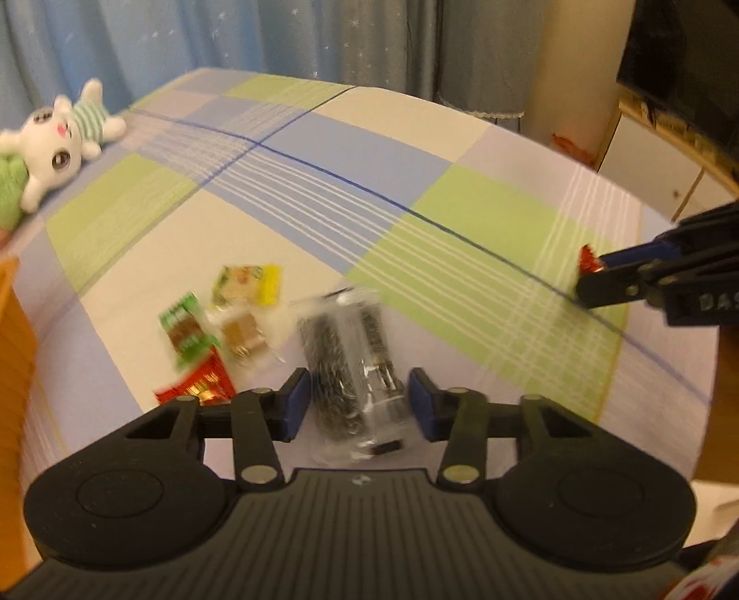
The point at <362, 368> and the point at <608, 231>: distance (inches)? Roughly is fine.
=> roughly 9 in
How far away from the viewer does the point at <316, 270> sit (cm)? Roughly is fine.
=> roughly 21 cm
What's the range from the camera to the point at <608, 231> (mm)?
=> roughly 222 mm
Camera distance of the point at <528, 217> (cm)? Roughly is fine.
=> roughly 23 cm
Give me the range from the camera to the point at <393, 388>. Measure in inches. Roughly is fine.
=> roughly 6 in
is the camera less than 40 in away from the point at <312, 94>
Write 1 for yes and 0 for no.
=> 1
